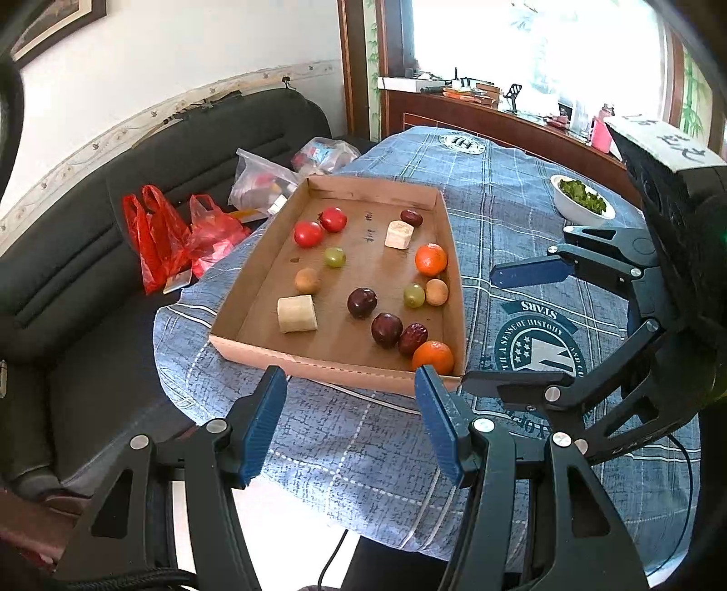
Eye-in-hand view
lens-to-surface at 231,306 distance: 24.2 centimeters
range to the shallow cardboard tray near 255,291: 28.4 centimeters
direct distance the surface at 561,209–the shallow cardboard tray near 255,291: 53.4 centimeters
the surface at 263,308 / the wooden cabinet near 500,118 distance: 101.5 centimeters
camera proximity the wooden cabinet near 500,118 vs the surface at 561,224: the surface at 561,224
